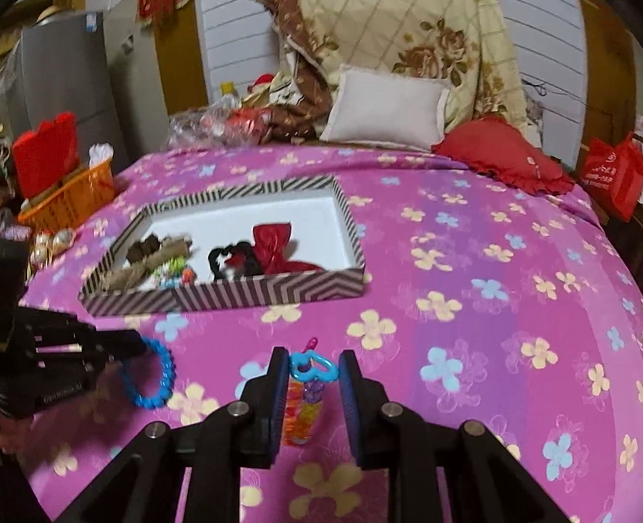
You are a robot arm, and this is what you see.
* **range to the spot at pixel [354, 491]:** 12.2 cm
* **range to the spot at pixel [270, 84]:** 92.9 cm
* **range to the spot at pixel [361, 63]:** 85.4 cm
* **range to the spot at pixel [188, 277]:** 27.5 cm
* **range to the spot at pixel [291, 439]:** 14.3 cm
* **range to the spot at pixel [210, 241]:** 35.0 cm
